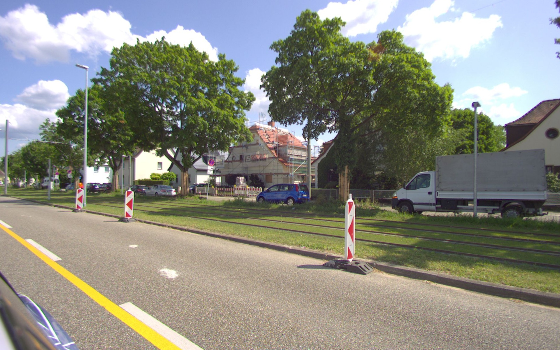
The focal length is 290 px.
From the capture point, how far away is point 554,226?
30.7 ft

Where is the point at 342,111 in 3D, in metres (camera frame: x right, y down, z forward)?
(3.63, -3.29, 15.86)

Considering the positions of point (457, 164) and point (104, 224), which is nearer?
point (104, 224)

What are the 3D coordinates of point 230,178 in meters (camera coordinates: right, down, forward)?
(-6.30, 0.68, 40.39)

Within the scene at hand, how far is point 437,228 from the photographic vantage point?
9855 mm

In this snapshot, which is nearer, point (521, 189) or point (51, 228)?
point (51, 228)

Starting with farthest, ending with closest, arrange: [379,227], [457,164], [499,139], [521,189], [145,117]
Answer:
1. [499,139]
2. [145,117]
3. [457,164]
4. [521,189]
5. [379,227]

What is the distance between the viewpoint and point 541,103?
24255 mm

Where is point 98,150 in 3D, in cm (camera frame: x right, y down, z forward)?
(-2579, -327, 4240)

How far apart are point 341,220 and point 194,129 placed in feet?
56.4

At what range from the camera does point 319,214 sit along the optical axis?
14525 mm

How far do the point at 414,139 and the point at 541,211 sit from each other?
9.80 metres

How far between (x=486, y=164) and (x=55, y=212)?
68.4 ft

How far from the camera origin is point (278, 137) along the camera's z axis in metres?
42.6

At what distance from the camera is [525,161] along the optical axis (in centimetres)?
1128

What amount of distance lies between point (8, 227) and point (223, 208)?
10259 millimetres

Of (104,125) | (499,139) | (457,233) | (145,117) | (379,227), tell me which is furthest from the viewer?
(499,139)

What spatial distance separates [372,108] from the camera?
1490cm

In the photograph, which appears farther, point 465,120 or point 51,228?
point 465,120

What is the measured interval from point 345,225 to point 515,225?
5758mm

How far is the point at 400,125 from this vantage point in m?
14.0

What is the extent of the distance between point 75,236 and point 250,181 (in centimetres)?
3332

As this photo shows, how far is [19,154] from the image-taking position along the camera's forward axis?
76343mm
